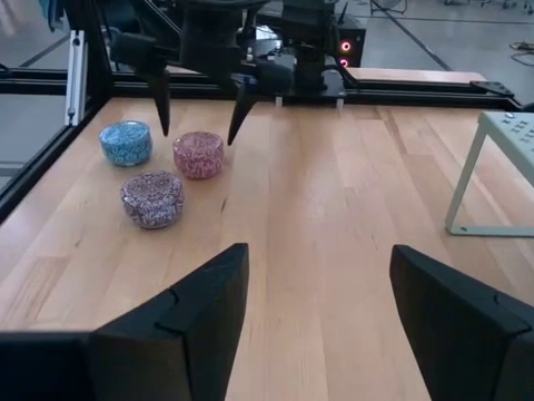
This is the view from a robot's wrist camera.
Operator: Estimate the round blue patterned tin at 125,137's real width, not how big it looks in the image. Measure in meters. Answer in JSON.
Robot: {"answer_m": 0.057}
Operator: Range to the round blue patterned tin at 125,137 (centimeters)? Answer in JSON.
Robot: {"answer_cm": 45.5}
